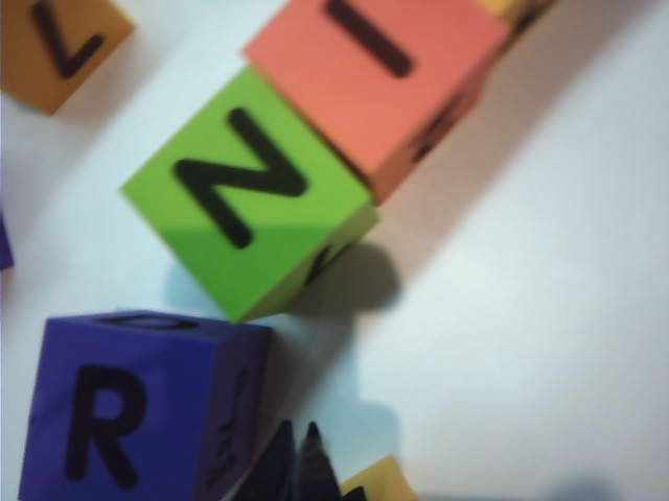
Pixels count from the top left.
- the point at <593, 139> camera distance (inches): 6.3
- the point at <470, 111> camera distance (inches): 6.5
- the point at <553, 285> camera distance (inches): 6.2
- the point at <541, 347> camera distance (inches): 6.2
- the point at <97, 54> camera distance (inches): 7.3
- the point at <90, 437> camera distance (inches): 5.0
